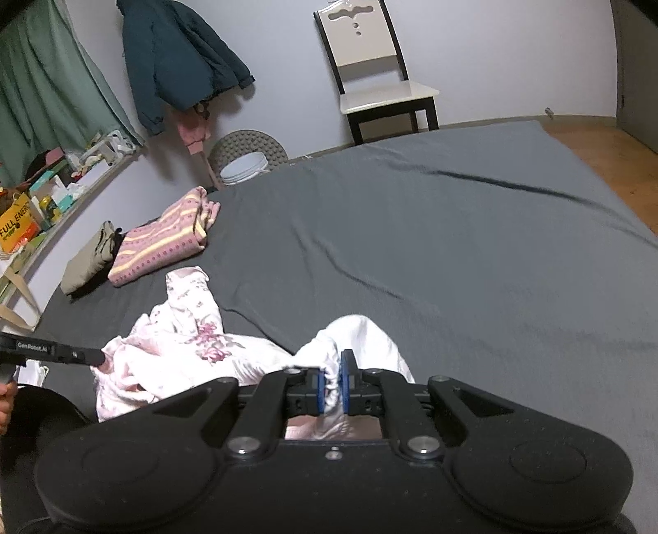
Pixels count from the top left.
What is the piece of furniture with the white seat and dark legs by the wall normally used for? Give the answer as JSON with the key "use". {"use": "sitting on"}
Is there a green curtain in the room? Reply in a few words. Yes, at the upper left.
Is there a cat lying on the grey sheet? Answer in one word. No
How far is the grey bed located at 432,255 from where the picture was taken (millimetres)? No need to be exact. Answer in JSON. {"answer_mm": 331}
Of the chair located at 378,78 and the spot at pixel 230,330, which sits deeper in the scene? Answer in JSON. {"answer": "chair located at 378,78"}
How far does the camera sit from the dark jacket located at 177,62 (millimetres)? No need to be exact. Answer in JSON. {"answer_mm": 939}
